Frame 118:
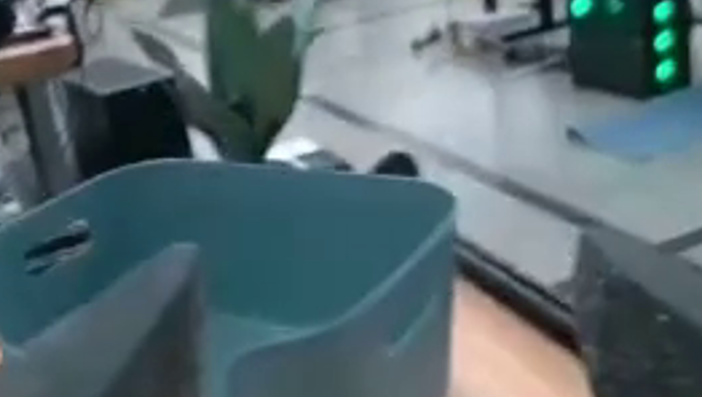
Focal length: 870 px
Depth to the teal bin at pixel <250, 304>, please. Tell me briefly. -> The depth is 62.5 centimeters.
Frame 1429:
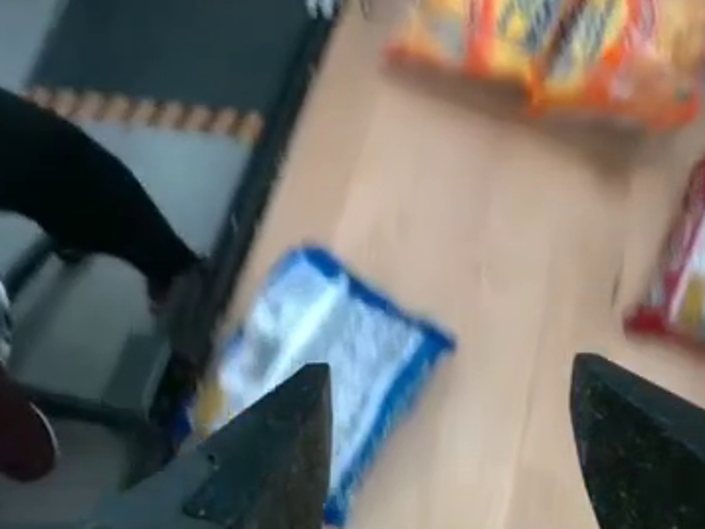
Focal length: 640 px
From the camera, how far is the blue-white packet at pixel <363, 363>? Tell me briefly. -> 34.5 centimeters from the camera.
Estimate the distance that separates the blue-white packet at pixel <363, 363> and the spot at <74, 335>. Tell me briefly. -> They're about 93.2 centimeters apart.
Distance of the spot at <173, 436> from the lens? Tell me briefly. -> 35.7 centimeters from the camera.
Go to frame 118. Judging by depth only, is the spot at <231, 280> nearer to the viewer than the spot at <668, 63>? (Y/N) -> Y
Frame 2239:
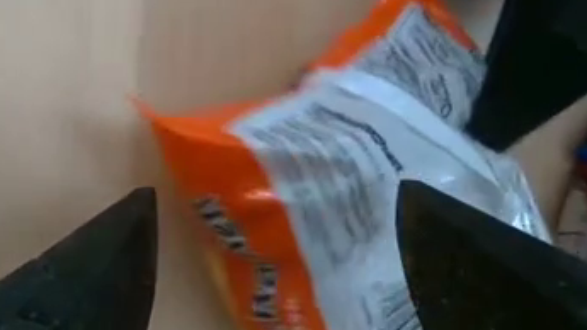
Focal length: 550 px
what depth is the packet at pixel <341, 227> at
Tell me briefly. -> Depth: 13.0 centimeters.
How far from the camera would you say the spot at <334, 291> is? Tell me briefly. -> I'd estimate 13.0 centimeters.
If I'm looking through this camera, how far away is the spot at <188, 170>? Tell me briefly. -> Maybe 12.0 centimeters.
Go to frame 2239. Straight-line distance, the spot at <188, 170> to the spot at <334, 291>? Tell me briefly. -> Somewhere around 4.4 centimeters.
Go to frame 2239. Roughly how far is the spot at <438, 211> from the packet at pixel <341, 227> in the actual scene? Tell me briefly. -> About 3.8 centimeters apart.
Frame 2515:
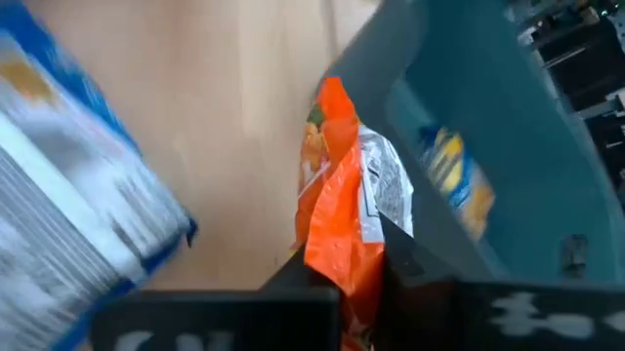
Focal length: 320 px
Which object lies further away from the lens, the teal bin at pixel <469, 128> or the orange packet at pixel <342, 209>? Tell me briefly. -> The teal bin, I'd say.
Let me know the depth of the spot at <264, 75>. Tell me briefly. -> It's about 24.4 centimeters away.
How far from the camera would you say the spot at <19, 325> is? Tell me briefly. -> 10.5 centimeters or so.
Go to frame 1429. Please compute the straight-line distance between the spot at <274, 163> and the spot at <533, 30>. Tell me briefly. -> That's roughly 20.1 centimeters.
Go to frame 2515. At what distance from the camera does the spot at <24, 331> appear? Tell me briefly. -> It's roughly 10.5 centimeters from the lens.
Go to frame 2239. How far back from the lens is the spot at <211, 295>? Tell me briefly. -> About 14.3 centimeters.
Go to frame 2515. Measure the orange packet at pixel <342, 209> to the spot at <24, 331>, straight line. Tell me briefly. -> roughly 11.5 centimeters
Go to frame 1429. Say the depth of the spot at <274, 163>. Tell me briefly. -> The camera is 45.1 centimeters from the spot at <274, 163>.
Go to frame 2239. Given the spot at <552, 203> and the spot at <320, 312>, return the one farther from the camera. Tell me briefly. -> The spot at <552, 203>, it's more distant.
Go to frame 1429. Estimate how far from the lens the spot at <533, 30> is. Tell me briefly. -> Roughly 43.9 centimeters.
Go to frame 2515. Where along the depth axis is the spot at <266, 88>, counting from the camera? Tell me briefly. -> It's roughly 24.2 centimeters from the lens.
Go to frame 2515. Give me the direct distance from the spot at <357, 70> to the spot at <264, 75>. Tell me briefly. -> Looks like 7.4 centimeters.
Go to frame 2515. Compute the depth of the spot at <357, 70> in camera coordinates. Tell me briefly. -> The camera is 21.8 centimeters from the spot at <357, 70>.
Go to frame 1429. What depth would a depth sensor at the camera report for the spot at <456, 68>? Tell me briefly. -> I'd estimate 46.9 centimeters.
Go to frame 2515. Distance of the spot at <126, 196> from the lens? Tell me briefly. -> 13.6 centimeters or so.
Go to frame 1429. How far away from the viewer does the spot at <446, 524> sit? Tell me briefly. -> About 34.4 centimeters from the camera.
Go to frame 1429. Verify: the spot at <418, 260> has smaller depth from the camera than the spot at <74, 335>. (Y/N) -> Y
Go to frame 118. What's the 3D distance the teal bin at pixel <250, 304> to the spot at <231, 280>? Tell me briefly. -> Roughly 2.2 centimeters in a straight line.
